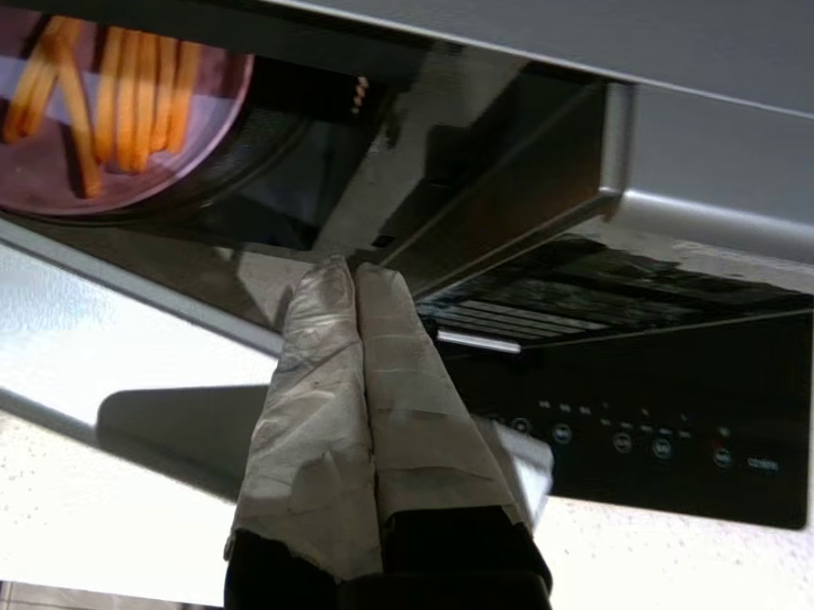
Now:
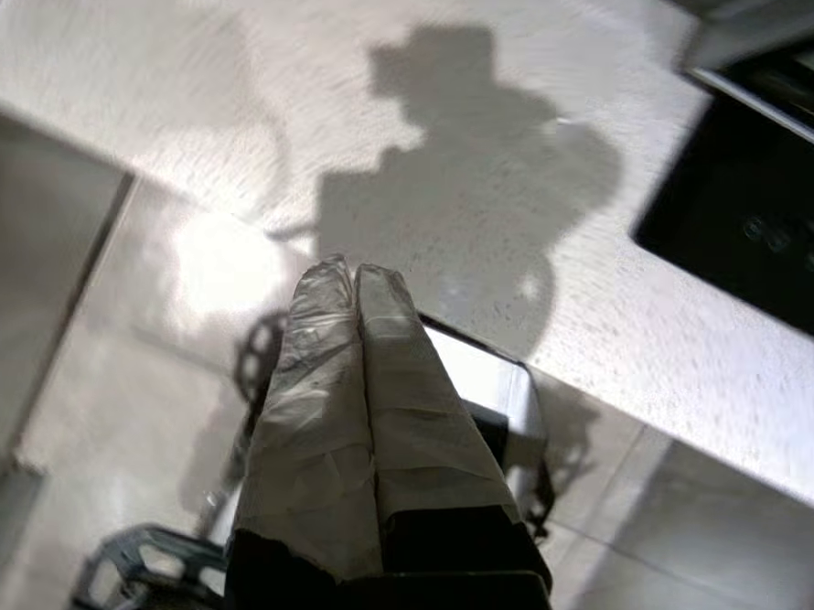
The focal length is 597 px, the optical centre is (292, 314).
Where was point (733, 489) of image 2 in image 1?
hidden
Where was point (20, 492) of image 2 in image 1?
out of view
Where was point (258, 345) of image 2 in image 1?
hidden
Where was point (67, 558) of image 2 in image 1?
out of view
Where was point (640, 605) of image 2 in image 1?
out of view
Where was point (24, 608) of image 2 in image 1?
out of view
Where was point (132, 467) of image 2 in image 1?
out of view
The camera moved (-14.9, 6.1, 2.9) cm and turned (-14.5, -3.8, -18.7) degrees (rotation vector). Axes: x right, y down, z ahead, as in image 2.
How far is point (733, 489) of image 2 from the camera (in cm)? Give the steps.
Same point in image 1: hidden, so can't triangulate
Estimated depth ≈ 128.2 cm
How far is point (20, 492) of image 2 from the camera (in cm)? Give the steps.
Same point in image 1: out of view, so can't triangulate
Estimated depth ≈ 124.0 cm
